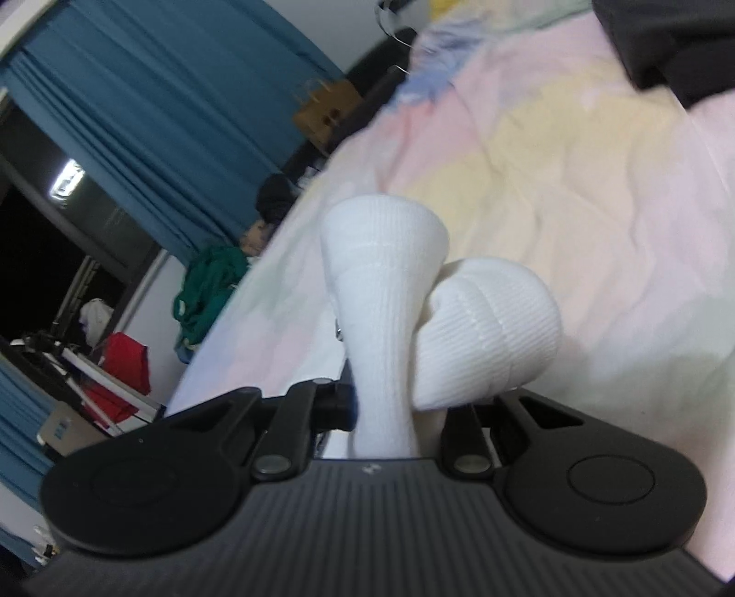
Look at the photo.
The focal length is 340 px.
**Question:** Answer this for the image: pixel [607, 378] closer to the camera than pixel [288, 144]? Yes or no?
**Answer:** Yes

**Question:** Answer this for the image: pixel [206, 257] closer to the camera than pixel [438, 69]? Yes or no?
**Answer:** No

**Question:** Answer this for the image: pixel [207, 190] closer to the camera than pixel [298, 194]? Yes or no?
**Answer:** No

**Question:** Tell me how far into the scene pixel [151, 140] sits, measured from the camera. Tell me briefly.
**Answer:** Pixel [151, 140] sits about 1.3 m away.

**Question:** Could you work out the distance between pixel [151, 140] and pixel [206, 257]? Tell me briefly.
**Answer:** It comes to 0.7 m.

